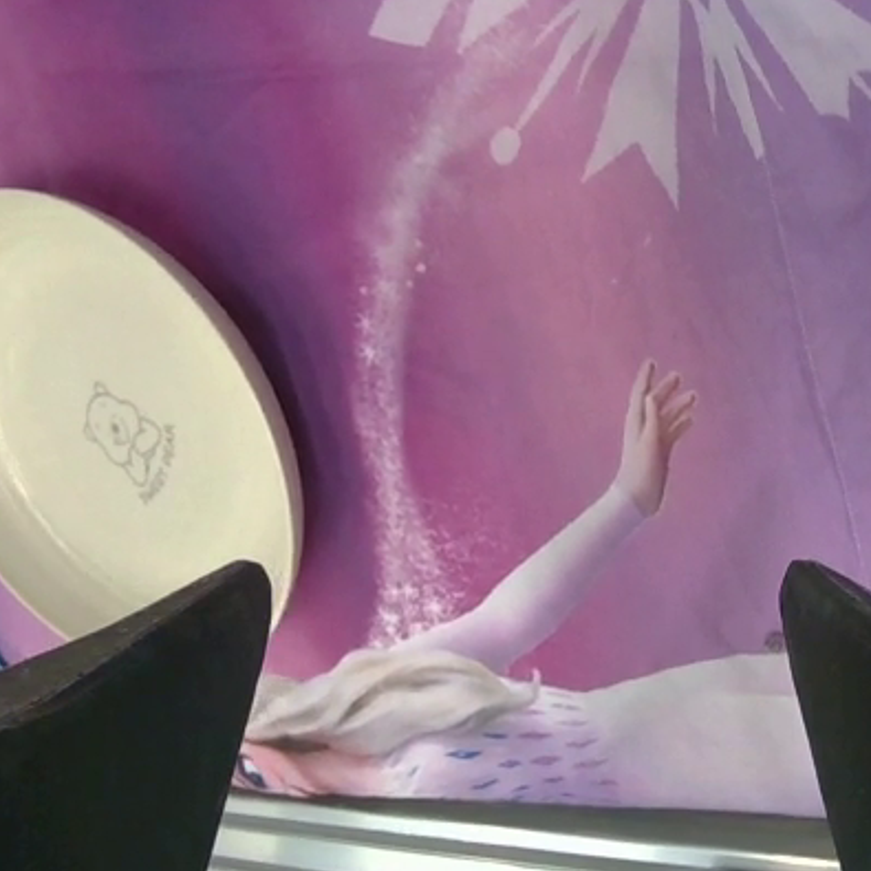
left or right of the jaws: the plate seen at 95,415
Return JSON.
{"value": "left"}
Check whether the printed cartoon girl seen at 424,717 sits less than 10 inches away from the jaw tips. Return JSON.
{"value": true}
What forward advance puts the fingertips level with the plate seen at 95,415 (inches)? Return JSON.
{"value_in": 6.1}
